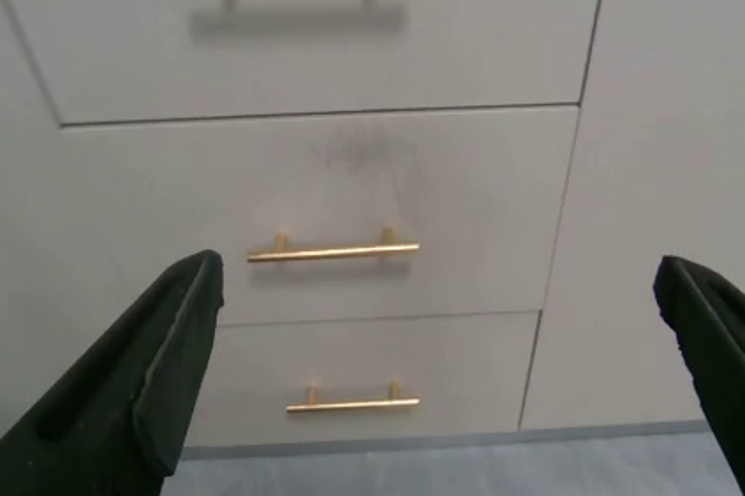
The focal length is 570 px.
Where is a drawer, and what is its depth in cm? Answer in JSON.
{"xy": [159, 46], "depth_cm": 38.3}
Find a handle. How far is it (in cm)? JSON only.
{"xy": [397, 401], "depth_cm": 61.6}
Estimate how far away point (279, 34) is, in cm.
38.0
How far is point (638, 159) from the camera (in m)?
0.45
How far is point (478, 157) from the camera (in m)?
0.44
